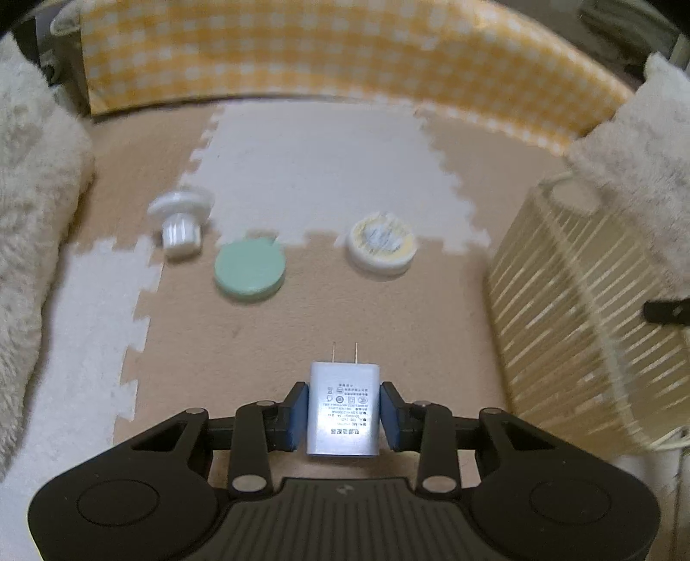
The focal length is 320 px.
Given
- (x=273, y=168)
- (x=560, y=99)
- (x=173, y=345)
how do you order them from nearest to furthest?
1. (x=173, y=345)
2. (x=273, y=168)
3. (x=560, y=99)

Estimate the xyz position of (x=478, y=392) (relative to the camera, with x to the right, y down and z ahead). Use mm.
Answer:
(91, 54, 202)

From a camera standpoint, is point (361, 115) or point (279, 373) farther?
point (361, 115)

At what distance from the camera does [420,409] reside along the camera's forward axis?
106 mm

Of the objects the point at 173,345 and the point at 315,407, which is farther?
the point at 173,345

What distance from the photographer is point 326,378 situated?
0.144m

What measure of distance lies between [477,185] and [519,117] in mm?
251

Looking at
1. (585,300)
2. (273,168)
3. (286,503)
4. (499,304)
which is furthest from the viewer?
(273,168)

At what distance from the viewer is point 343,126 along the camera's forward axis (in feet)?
1.158

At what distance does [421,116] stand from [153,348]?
456 mm

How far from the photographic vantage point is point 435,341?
0.218m

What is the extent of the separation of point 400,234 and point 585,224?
16.9 centimetres

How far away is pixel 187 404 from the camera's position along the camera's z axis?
0.559 feet

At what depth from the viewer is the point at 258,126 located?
1.085 feet

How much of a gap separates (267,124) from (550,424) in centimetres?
40.8

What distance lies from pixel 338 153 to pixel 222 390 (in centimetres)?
26.8

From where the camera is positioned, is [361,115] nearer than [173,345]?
No

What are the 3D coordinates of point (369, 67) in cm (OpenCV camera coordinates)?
(3.5, -33.8, 34.6)

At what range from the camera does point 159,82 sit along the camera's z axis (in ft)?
1.008

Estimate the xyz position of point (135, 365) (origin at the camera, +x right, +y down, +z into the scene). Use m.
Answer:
(-0.136, 0.033, 0.175)

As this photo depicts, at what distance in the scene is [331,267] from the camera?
237 millimetres

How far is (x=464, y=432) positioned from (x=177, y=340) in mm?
176

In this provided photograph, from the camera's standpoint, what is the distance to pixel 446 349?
216mm
